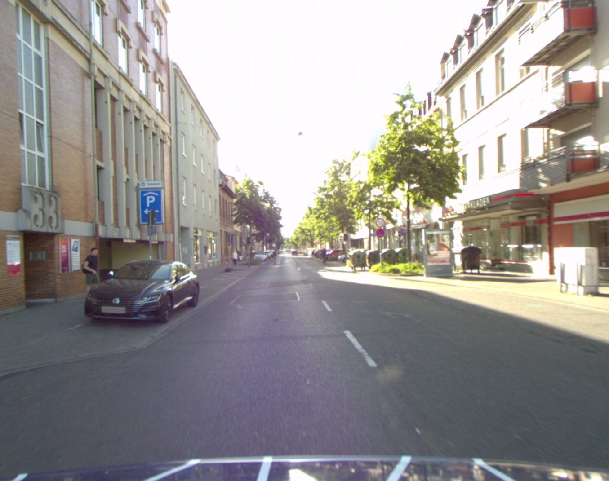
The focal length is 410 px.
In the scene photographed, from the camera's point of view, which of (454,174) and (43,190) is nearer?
(43,190)

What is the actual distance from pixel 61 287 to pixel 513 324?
483 inches

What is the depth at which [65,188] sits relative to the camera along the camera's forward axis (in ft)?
40.2

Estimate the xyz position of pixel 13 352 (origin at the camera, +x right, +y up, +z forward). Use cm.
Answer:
(-518, -199, 672)

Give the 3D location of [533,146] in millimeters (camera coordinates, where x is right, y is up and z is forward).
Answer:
(11100, 4573, 21445)

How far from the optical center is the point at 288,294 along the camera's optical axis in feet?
53.6

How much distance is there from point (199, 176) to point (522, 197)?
22434 millimetres

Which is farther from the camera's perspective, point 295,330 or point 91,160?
point 91,160

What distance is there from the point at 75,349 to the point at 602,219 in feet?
59.5

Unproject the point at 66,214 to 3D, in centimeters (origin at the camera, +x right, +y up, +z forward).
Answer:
(-753, 81, 1222)

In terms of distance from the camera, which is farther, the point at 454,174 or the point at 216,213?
the point at 216,213

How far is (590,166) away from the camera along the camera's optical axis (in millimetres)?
16369

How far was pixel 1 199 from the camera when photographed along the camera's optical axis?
9316 mm

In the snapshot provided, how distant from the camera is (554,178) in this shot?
56.4 ft

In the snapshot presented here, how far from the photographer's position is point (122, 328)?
9183 millimetres

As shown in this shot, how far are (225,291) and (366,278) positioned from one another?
10494 mm

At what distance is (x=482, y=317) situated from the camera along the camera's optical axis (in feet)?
34.4

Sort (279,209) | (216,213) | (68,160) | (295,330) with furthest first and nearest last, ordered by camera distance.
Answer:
(279,209) > (216,213) > (68,160) > (295,330)

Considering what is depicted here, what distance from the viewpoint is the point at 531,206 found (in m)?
20.0

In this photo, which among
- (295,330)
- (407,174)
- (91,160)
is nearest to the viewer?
(295,330)

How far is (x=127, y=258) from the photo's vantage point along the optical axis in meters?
23.5

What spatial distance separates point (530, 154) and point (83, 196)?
2061 centimetres

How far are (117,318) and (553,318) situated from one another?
402 inches
